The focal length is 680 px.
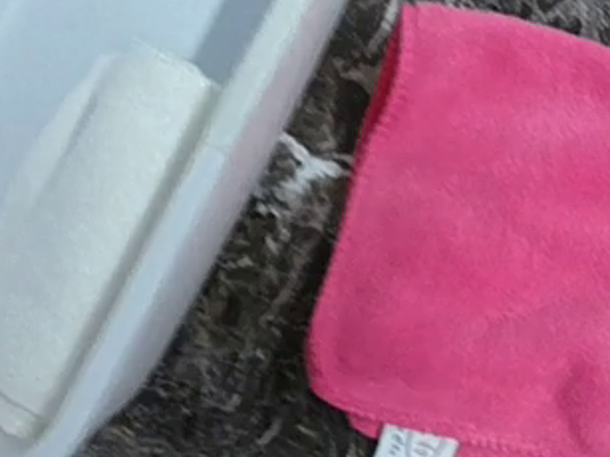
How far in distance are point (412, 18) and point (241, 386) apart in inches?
5.65

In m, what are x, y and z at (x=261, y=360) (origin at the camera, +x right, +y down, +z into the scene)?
(-0.016, 0.048, 0.245)

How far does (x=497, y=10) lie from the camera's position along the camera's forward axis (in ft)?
0.810

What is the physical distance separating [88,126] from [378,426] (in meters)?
0.138

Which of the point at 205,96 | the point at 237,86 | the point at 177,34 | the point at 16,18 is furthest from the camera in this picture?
the point at 16,18

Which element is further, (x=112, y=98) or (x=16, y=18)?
(x=16, y=18)

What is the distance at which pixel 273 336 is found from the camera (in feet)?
0.805

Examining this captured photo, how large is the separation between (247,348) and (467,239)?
8.9 cm

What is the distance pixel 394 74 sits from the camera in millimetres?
225

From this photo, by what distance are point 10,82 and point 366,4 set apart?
0.168 m

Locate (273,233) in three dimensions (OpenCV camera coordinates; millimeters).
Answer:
(-12, 2, 252)

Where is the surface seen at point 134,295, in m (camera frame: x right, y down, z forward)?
(-0.045, 0.018, 0.174)

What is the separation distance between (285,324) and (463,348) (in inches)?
2.60

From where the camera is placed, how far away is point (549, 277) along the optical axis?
21.2 centimetres

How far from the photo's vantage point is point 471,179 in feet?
0.729

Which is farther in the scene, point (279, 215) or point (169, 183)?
point (279, 215)

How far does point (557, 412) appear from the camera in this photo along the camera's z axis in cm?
20.4

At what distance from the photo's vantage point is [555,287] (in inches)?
8.32

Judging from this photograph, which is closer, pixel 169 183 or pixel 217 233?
pixel 169 183

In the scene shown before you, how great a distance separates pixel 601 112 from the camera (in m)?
0.213

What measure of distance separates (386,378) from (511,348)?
0.137ft

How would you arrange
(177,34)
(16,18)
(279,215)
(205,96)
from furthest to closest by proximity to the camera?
(16,18)
(177,34)
(279,215)
(205,96)

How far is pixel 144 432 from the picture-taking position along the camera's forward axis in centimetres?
25.0
